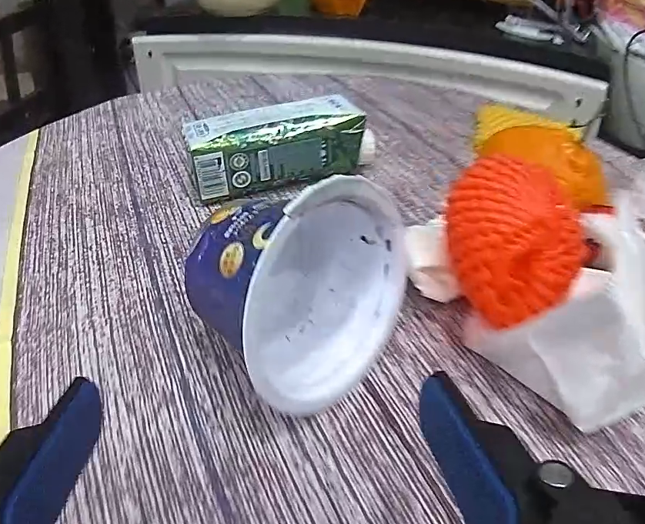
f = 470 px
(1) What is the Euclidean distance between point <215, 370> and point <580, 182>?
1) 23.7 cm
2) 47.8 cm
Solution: 1)
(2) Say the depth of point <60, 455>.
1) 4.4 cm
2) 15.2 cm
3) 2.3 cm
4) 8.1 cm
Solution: 4)
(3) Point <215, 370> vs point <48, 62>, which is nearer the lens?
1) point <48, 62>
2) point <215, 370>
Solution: 2)
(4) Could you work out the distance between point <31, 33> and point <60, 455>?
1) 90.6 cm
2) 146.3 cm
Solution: 2)
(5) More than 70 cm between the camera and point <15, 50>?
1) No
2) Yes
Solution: 2)
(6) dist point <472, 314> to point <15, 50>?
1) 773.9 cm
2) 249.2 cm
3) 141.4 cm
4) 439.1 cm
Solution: 3)
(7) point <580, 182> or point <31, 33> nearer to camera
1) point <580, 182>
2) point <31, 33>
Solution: 1)
